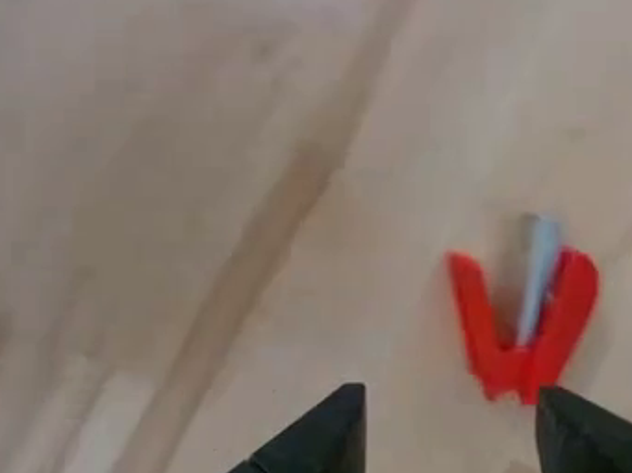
- Going 2.7 inches along the direction the fingers point: short of the small red plastic staple remover still? (Y/N)
- N
- On which side, left or right, of the fingers is the small red plastic staple remover?
- right
